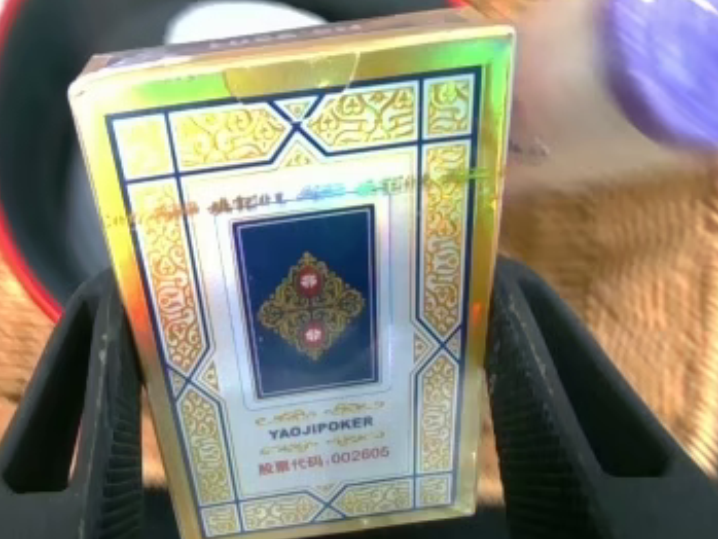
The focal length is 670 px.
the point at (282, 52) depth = 8.4 cm
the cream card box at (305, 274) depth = 9.6 cm
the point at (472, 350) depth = 11.1 cm
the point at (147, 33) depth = 19.7 cm
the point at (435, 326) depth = 10.6 cm
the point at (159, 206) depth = 8.7 cm
